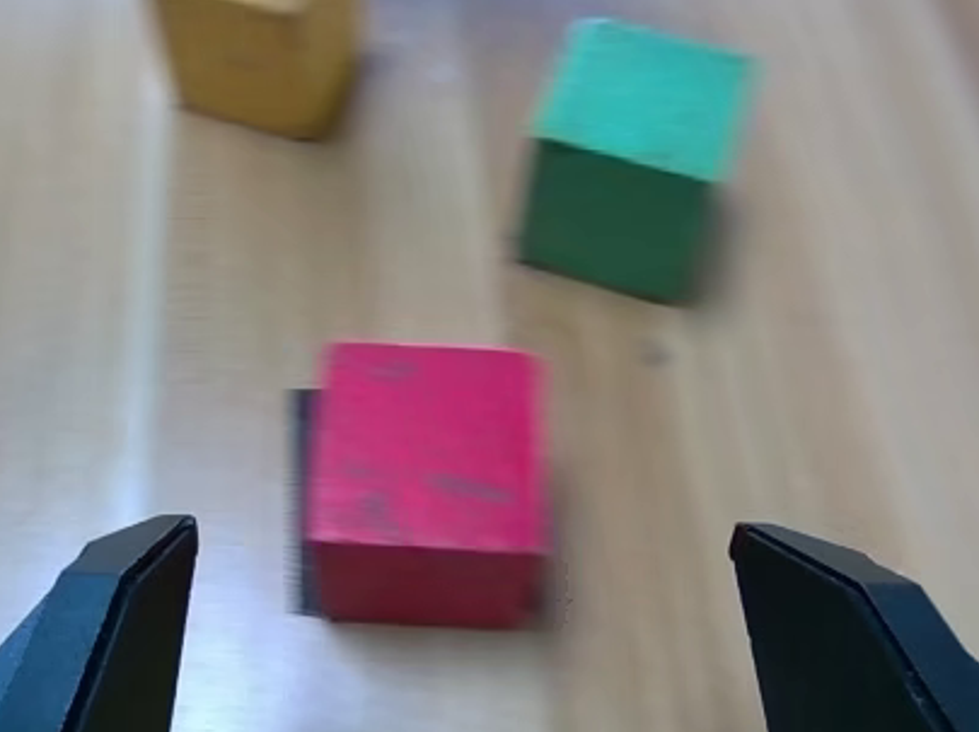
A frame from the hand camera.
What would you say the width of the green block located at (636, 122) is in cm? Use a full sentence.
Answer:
In reality, the green block located at (636, 122) is 3.8 centimeters wide.
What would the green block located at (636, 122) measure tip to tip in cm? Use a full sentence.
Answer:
From one end to the other, the green block located at (636, 122) is roughly 5.3 centimeters.
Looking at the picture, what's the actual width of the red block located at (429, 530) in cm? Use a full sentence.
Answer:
A gripper closing on the red block located at (429, 530) needs an opening of about 3.8 centimeters.
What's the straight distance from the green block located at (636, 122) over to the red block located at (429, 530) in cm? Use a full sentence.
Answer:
As the crow flies, the green block located at (636, 122) to the red block located at (429, 530) is 10.1 centimeters.
